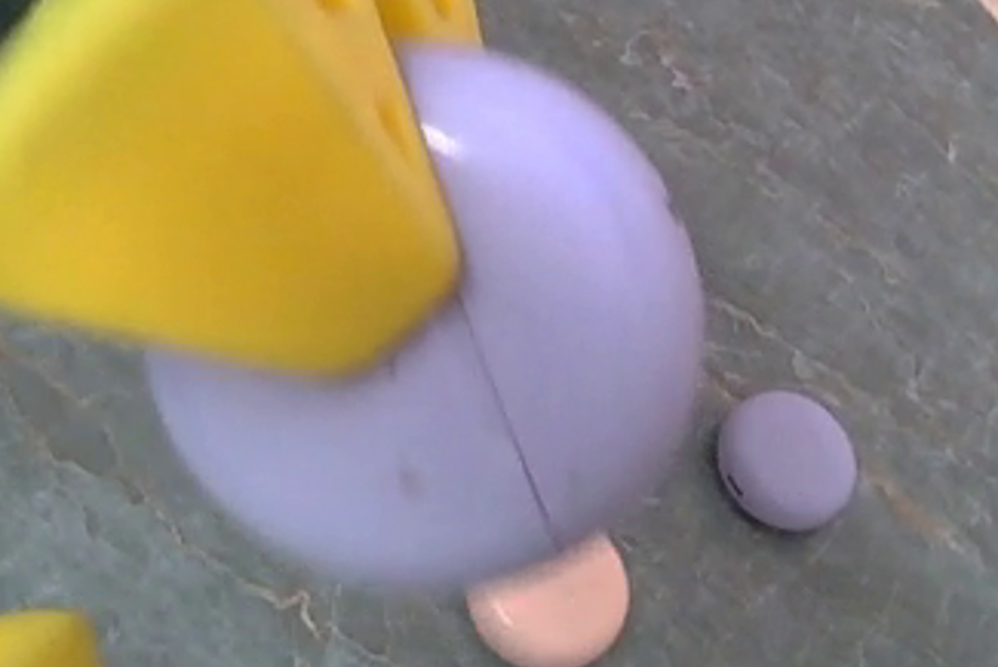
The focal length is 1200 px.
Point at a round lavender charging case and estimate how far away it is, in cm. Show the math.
Pixel: (437, 324)
Edge pixels: (289, 551), (635, 147)
Apparent span = sqrt((635 - 289)**2 + (551 - 147)**2) = 532 px
True span ~ 4.5 cm
Depth = focal length * true span / apparent span = 1200 * 4.5 / 532 = 10.2 cm
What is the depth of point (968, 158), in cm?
56.8
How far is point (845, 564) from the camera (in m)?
0.413
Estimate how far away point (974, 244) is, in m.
0.533
